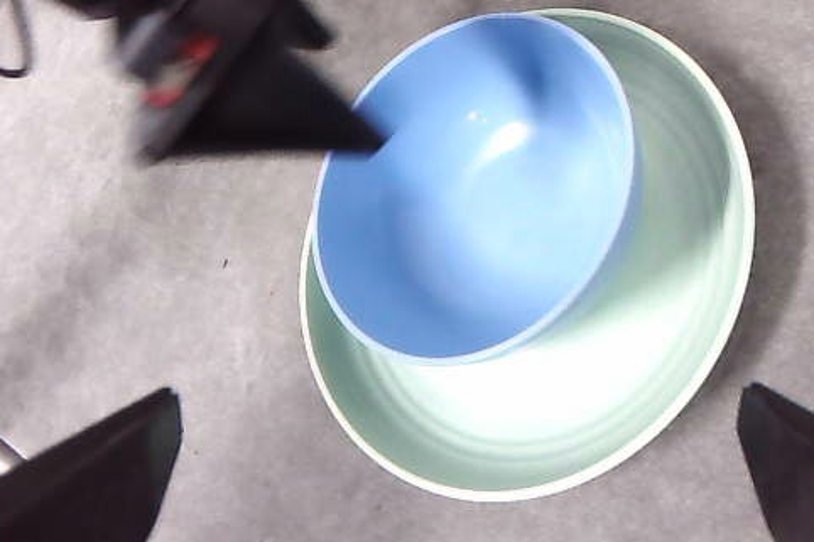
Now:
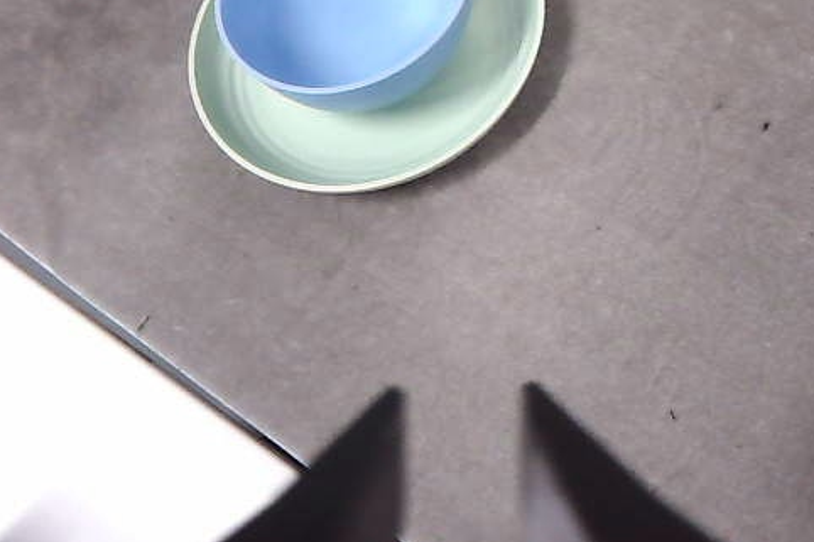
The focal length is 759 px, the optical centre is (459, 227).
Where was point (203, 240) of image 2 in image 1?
[228, 472]
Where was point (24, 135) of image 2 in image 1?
[71, 384]
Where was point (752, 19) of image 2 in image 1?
[774, 40]
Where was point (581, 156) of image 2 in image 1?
hidden
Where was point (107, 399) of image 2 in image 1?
out of view
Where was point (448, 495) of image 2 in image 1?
out of view
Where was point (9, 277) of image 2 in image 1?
hidden
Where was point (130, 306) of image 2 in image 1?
out of view
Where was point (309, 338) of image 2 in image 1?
out of view
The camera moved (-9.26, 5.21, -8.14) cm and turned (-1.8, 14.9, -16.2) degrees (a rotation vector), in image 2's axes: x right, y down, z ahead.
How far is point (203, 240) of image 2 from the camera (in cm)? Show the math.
Match in image 1: (228, 472)
Lens distortion: small
Corrected for the turn = (228, 472) rotated by (1.8, -14.9, 16.2) degrees = (-74, 364)
Parallax in x = -74 - 203 = -277 px
Pixels from centre = -74 - 459 = -533 px
Depth = (focal length * move right - pixels from centre * move ahead) / parallax = (759 * (-9.26) - (-533) * (-8.14)) / (-277) = (-7028.34 - 4338.62) / (-277) = -11366.96 / (-277) = 41.0 cm
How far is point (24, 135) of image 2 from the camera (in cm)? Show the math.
Match in image 1: (71, 384)
Lens distortion: small
Corrected for the turn = (71, 384) rotated by (1.8, -14.9, 16.2) degrees = (-253, 220)
Parallax in x = -253 - 24 = -277 px
Pixels from centre = -253 - 459 = -712 px
Depth = (focal length * move right - pixels from centre * move ahead) / parallax = (759 * (-9.26) - (-712) * (-8.14)) / (-277) = (-7028.34 - 5795.68) / (-277) = -12824.02 / (-277) = 46.3 cm
